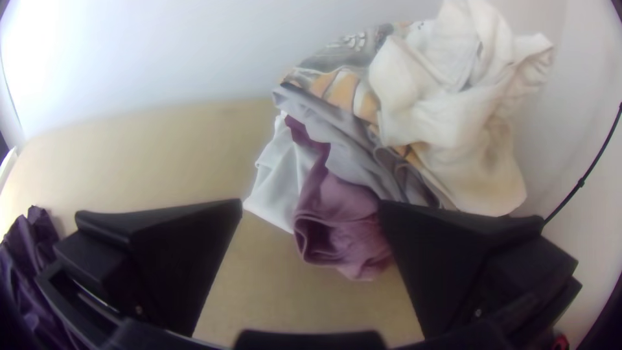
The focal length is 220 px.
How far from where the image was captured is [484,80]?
112mm

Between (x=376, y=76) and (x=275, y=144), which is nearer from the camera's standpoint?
(x=376, y=76)

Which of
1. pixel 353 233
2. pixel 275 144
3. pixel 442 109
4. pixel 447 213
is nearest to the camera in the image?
pixel 447 213

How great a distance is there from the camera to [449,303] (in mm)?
48

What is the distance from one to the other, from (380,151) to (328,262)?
0.098m

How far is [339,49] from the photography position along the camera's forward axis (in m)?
0.230

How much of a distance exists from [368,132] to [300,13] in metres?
0.383

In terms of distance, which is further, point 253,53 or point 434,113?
point 253,53

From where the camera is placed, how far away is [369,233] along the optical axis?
0.167 m

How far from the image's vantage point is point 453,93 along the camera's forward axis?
0.125 meters

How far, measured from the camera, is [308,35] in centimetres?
46.3

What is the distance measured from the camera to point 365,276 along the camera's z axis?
6.95 inches

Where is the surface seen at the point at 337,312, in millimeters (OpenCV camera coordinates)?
(24, 152, 165)

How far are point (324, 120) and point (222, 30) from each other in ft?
1.245

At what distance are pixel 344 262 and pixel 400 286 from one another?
8.4cm

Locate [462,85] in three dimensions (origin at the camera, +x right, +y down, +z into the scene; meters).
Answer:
(0.103, -0.043, 0.122)

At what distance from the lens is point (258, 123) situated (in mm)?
370

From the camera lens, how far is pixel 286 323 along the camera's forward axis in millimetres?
154

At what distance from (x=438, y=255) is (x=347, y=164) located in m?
0.132

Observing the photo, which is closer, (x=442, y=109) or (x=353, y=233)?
(x=442, y=109)

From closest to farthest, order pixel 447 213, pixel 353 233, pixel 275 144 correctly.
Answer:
pixel 447 213, pixel 353 233, pixel 275 144

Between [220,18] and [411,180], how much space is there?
47.6cm

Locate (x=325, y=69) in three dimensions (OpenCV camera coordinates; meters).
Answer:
(0.014, -0.078, 0.212)
